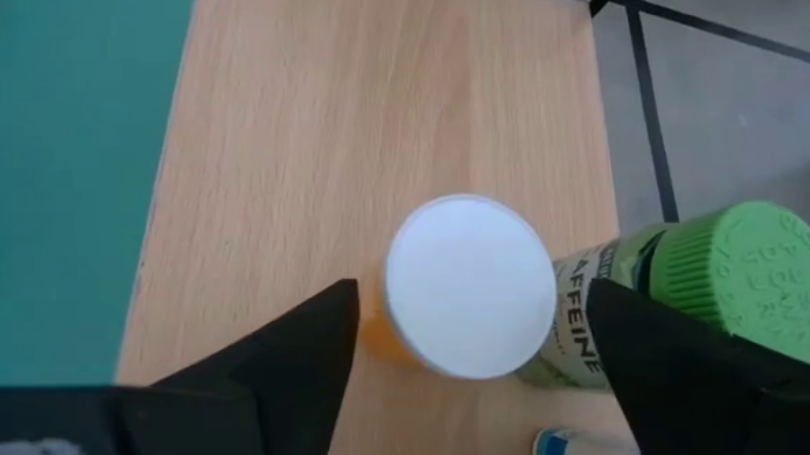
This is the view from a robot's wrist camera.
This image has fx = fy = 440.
Pointing the TCP at the green-capped bottle at (756, 279) means moving it in the image up.
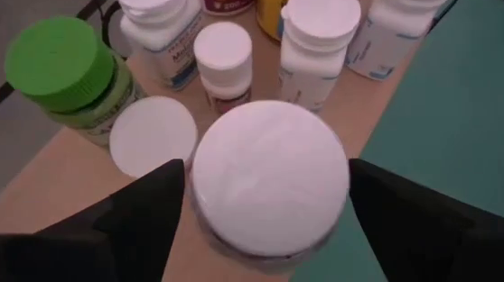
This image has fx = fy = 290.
Pointing the TCP at the green-capped bottle at (62, 60) means moving it in the image up.
